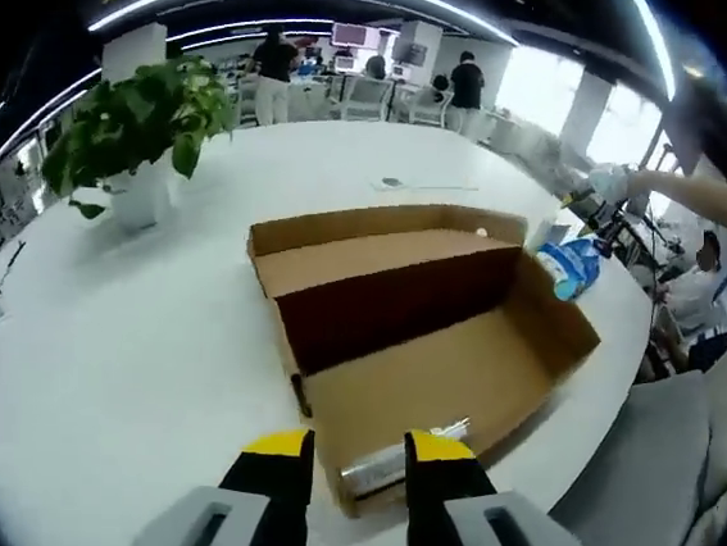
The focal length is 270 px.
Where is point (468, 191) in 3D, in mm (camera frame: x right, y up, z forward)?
(250, 201, 597)

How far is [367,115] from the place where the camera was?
8.078ft

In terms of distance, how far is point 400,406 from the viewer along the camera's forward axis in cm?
22.2

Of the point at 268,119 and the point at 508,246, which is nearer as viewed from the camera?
the point at 508,246

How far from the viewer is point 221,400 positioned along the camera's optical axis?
204 mm

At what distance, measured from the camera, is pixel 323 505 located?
153 millimetres

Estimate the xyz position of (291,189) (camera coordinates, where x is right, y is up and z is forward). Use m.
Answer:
(-0.134, 0.161, 0.483)

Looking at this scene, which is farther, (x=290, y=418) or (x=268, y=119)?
(x=268, y=119)

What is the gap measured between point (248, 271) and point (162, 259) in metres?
0.152

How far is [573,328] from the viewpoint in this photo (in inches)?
9.15

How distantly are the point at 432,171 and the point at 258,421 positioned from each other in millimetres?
656

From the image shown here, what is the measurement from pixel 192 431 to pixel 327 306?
172 millimetres

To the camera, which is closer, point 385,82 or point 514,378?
point 514,378

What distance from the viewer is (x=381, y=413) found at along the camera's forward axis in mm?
216

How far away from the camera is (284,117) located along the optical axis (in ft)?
7.525

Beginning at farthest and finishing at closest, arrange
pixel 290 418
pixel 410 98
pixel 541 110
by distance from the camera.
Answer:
pixel 541 110 → pixel 410 98 → pixel 290 418

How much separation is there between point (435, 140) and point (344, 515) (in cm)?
107.2

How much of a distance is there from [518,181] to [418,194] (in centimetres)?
50.9

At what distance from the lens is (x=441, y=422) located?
0.214m

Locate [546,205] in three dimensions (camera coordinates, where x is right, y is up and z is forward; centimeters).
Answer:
(56.4, 22.7, 68.2)

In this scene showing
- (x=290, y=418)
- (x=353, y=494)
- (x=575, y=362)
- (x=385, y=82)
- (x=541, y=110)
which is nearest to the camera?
(x=353, y=494)

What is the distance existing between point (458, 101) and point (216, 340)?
11.503 feet

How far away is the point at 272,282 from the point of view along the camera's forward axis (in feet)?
0.691
